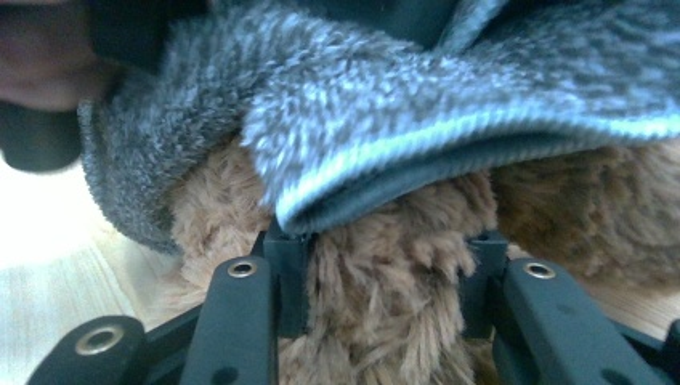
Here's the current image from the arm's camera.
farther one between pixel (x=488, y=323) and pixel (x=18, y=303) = Pixel (x=18, y=303)
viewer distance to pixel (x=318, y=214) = 7.5 cm
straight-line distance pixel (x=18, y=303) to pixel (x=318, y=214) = 24.7 cm
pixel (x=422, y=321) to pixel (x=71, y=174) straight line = 36.4 cm
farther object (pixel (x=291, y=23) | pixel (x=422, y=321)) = Pixel (x=291, y=23)
